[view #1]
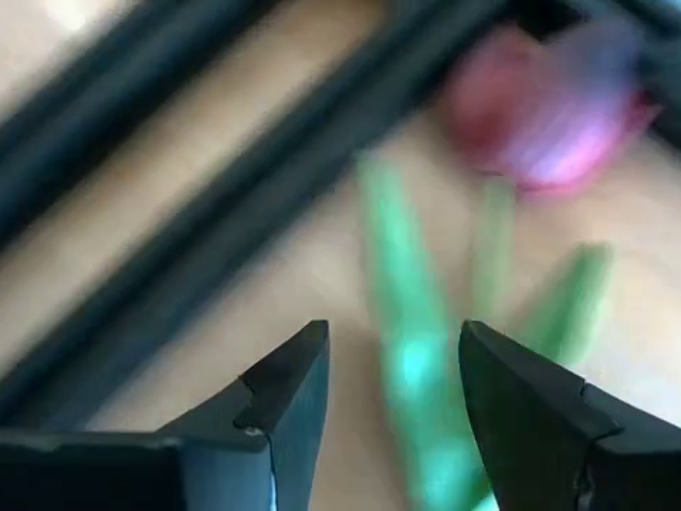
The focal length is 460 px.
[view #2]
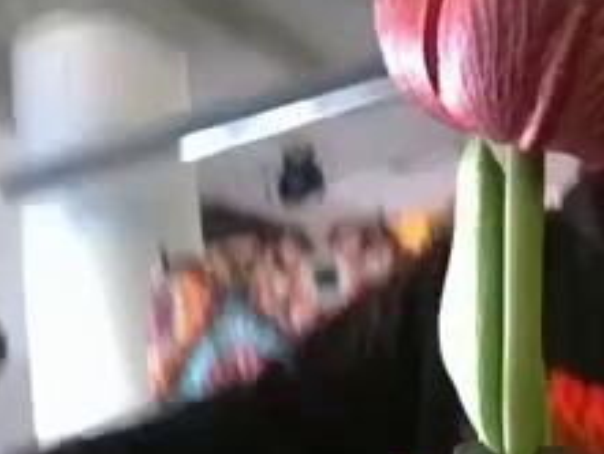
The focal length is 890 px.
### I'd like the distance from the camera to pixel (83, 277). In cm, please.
284.1

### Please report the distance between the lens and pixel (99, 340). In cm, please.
278.1

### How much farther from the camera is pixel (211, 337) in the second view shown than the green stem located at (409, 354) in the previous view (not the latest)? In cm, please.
174.2

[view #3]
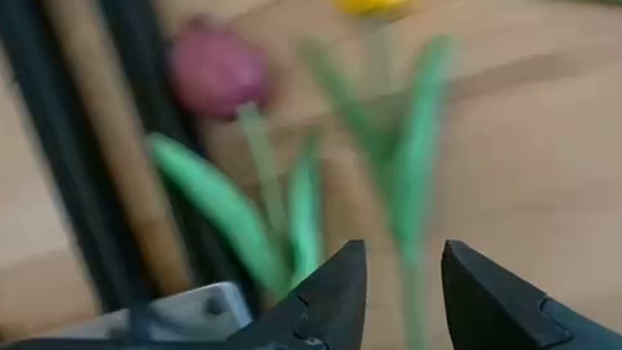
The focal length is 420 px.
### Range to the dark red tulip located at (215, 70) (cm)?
21.0

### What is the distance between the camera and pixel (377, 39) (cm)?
19.9

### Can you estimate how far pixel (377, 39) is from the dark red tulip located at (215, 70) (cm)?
8.0

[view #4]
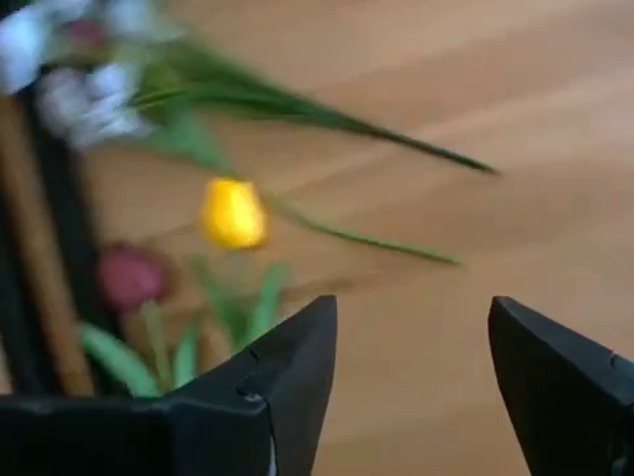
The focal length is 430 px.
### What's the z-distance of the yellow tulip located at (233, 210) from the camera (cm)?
30.0

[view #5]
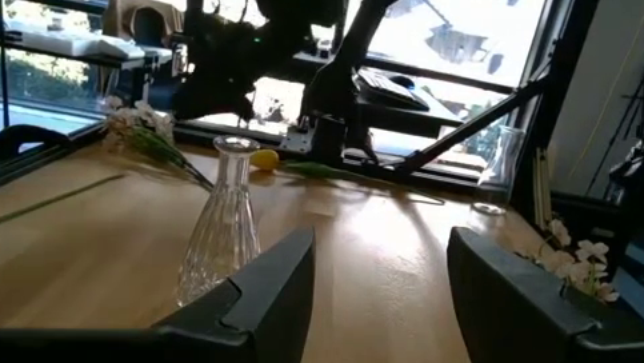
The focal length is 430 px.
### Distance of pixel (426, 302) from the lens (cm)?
44.9

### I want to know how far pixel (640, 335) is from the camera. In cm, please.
5.1

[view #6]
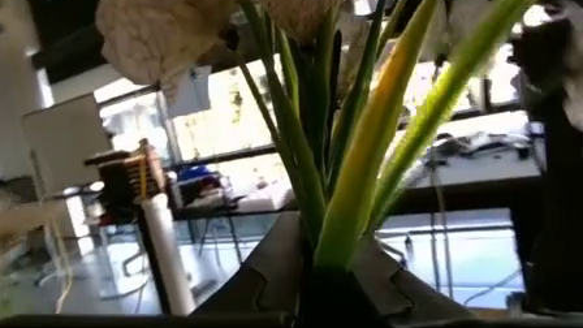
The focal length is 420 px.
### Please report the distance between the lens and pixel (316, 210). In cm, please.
9.9

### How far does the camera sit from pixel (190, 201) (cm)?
252.8

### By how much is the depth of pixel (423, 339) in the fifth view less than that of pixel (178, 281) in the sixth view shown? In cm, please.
174.2

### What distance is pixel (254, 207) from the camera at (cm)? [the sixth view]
207.7

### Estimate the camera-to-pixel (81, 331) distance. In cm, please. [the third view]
24.1

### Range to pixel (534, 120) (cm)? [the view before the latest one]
73.7

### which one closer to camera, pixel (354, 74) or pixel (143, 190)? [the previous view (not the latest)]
pixel (143, 190)

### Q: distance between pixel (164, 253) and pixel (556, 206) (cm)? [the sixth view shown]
192.6

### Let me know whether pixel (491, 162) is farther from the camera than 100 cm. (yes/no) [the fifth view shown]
no

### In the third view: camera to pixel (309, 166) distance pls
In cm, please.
21.3

